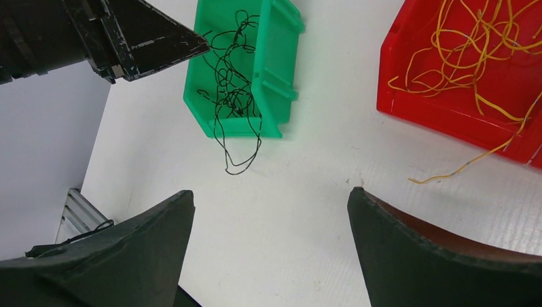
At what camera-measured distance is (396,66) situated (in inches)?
9.68

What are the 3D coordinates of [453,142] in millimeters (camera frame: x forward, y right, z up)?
(261, 165, 9)

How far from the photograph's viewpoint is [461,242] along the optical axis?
79 millimetres

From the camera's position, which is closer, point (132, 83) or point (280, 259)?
point (280, 259)

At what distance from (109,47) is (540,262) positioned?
0.878ft

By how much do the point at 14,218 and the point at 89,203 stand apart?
0.16m

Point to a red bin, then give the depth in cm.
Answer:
(420, 110), 24.4 cm

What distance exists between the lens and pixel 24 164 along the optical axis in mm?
620

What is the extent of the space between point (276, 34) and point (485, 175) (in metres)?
0.25

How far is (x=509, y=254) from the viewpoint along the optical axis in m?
0.07

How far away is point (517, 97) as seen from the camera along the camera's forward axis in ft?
0.77

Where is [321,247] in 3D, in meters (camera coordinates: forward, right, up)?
(0.317, 0.055, -0.103)

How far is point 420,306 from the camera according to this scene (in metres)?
0.08

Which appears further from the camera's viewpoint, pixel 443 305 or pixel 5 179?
pixel 5 179

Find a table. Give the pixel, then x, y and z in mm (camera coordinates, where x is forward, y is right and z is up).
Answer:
[439, 204], at (259, 151, -46)

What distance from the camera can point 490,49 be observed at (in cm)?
25.0

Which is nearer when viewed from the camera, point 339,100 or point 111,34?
point 111,34

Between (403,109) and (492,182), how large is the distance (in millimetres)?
94

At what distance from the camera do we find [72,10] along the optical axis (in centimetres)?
20.9
